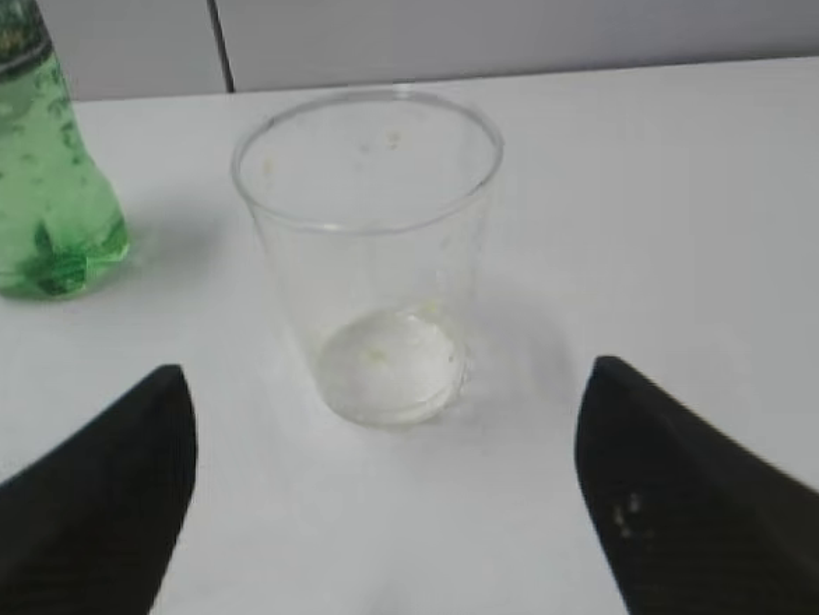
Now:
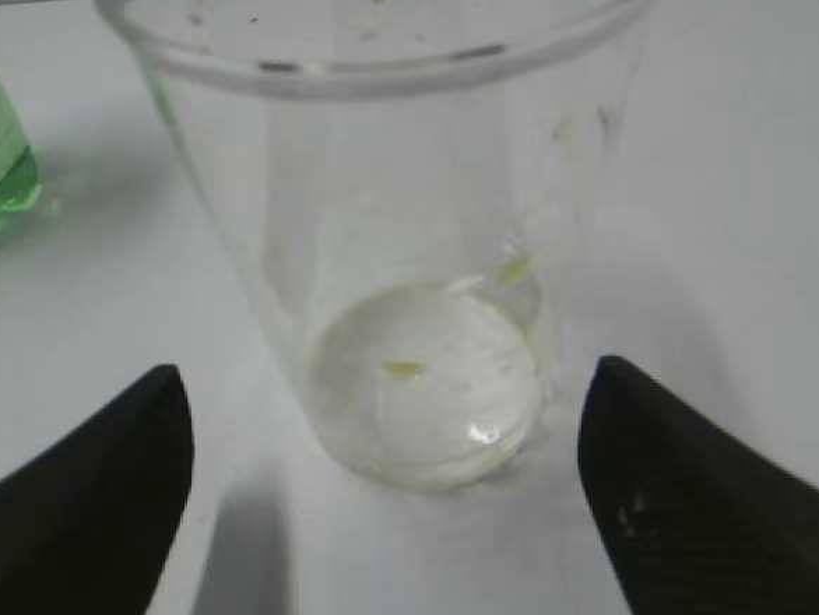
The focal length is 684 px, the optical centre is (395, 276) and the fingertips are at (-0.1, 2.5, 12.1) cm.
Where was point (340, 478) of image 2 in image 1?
[338, 420]
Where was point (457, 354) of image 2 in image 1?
[408, 347]
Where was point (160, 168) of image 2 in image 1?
[214, 229]
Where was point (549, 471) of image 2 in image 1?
[462, 418]
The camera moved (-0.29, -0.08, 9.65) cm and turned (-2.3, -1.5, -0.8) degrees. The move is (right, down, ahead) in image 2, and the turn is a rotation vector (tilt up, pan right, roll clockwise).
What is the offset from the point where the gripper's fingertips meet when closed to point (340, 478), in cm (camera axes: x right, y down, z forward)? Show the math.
Same point in image 1: (338, 420)
Lens distortion: small
Corrected for the turn = (338, 420) rotated by (2.3, 1.5, 0.8) degrees = (355, 391)
Shift in y = 391 − 478 = -87 px
Pixels from centre = 391 − 276 = 115 px
Depth = (focal length × move down − pixels from centre × move ahead) ÷ shift = (684 × (-0.08) − 115 × 9.65) ÷ (-87) = (-54.72 − 1109.75) ÷ (-87) = -1164.47 ÷ (-87) = 13.4 cm
Right of the camera = (x − centre x) × depth ÷ focal length = (340 − 395) × 13.4 ÷ 684 = -1.1 cm
Down from the camera = (y − centre y) × depth ÷ focal length = (478 − 276) × 13.4 ÷ 684 = 4.0 cm
From the fingertips = (right, down, depth) − fingertips = (-1.1, 4.0, 13.4) − (-0.1, 2.5, 12.1) = (-1.0, 1.5, 1.3) cm
Between the fingers? maybe
